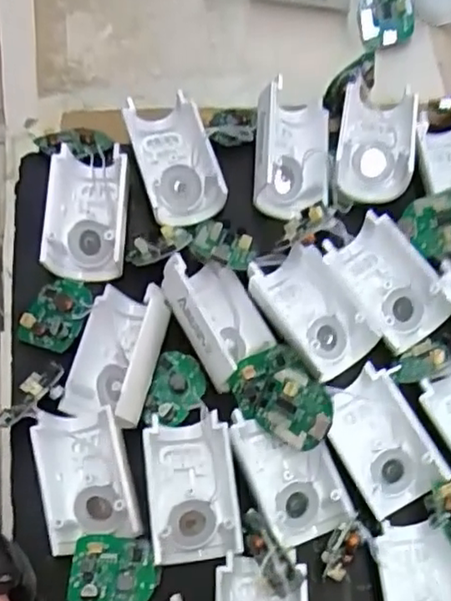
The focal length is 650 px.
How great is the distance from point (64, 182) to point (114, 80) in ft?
0.262

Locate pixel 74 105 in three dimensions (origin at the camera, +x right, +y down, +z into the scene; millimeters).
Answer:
(-77, -98, 368)

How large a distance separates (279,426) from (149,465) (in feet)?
0.181

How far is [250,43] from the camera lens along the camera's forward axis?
0.390m

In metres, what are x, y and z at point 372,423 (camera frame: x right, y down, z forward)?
(0.064, 0.054, 0.271)

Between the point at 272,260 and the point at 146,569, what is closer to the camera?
the point at 146,569

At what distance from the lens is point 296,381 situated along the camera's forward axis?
0.861ft

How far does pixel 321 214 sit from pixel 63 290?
0.122 metres

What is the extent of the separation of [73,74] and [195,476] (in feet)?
0.748

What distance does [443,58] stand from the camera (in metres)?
0.370

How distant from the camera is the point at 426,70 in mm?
370

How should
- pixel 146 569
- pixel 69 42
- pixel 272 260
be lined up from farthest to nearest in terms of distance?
pixel 69 42, pixel 272 260, pixel 146 569

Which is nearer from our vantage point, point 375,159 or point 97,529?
point 97,529

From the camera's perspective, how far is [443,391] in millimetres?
274

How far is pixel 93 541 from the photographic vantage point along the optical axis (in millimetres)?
256

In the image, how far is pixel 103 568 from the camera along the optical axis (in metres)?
0.252

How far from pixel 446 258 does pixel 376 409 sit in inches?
2.93

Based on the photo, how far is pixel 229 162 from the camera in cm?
32.3

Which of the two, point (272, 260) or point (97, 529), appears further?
point (272, 260)

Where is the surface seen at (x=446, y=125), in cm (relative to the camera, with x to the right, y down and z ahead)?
(10.9, -8.4, 32.8)

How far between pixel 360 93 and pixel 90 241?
0.152 meters

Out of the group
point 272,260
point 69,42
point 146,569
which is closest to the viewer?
point 146,569

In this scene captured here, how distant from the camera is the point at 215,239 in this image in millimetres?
304
